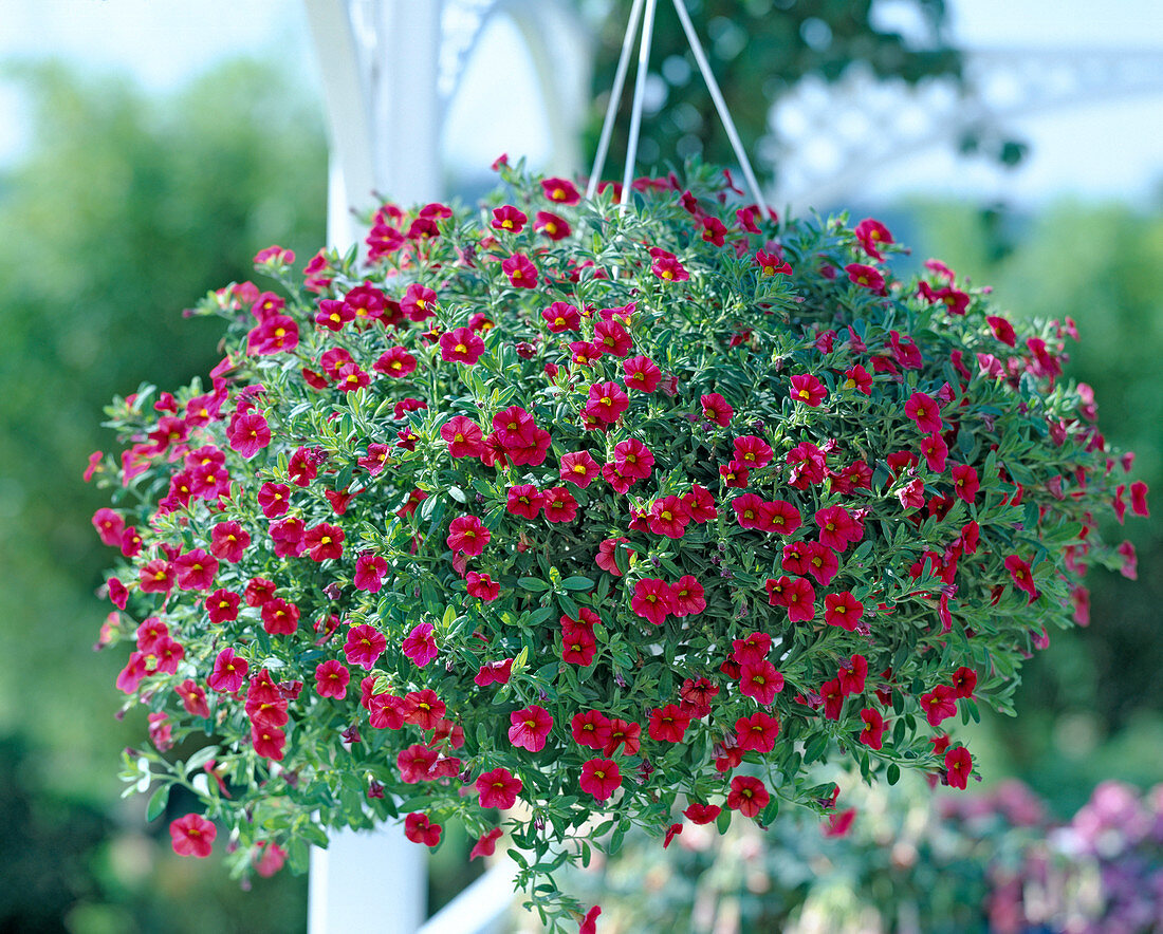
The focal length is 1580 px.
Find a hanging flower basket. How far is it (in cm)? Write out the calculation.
Position in the image: (588, 529)
Opposite edges: (115, 595), (1125, 456)
Apparent size = √((1125 - 115)² + (595 - 456)²) = 1020 px
Real size ≈ 61.0 cm
Distance from the camera = focal length × real size / apparent size = 1580 × 61.0 / 1020 = 94.5 cm
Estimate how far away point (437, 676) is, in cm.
90.9
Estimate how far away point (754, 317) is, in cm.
97.4
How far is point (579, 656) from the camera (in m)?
0.891
